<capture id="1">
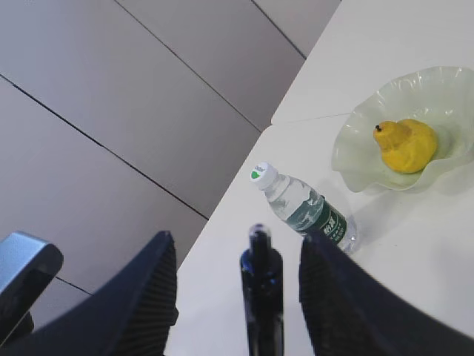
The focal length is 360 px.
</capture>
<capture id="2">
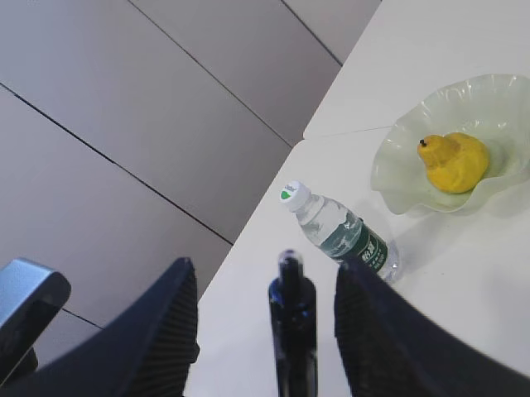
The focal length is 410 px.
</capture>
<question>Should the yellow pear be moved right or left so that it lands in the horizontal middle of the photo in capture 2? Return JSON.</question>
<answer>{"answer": "left"}</answer>
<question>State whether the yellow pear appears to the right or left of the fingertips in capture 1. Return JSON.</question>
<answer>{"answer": "right"}</answer>
